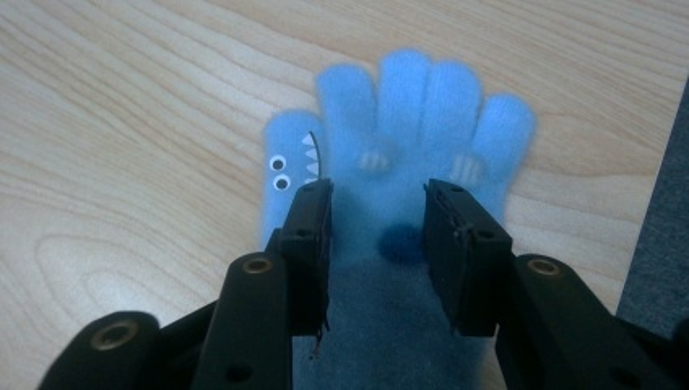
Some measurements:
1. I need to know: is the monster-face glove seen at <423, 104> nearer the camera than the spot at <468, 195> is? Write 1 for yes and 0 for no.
0
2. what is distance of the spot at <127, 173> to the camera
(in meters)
0.123 m
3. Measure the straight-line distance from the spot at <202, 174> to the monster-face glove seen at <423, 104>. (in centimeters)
8.0 cm
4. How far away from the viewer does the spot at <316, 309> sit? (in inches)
3.0 in
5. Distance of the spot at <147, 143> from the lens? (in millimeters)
127 mm
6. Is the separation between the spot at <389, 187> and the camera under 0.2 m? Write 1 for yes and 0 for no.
1
